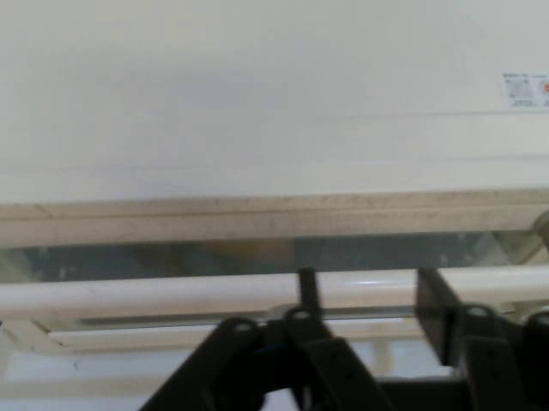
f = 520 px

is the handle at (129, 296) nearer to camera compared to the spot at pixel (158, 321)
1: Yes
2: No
1
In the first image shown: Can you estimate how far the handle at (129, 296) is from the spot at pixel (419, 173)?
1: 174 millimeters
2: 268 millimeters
1
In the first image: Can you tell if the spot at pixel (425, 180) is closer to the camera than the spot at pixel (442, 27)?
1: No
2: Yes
2
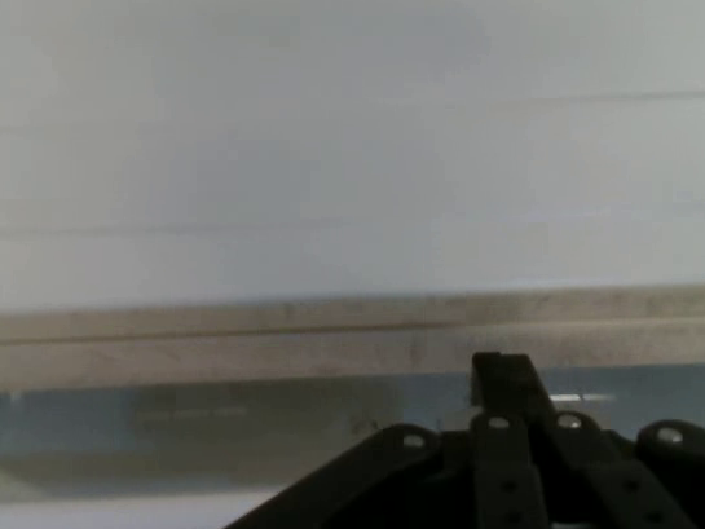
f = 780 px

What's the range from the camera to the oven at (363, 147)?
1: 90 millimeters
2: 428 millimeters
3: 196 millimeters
3
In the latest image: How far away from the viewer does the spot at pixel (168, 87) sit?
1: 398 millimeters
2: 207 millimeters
2
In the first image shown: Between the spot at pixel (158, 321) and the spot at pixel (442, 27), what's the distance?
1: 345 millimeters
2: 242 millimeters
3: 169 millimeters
1
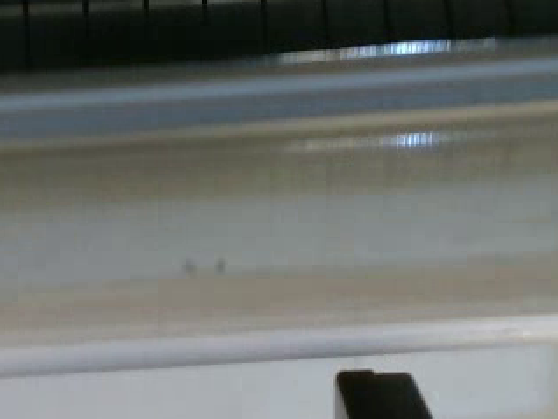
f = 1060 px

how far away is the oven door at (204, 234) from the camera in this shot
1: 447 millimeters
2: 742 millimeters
1
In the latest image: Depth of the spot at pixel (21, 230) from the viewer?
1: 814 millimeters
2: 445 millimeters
2
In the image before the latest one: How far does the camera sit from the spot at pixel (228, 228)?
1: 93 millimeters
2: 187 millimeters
2
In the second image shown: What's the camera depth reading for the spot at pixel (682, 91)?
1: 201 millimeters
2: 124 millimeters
1
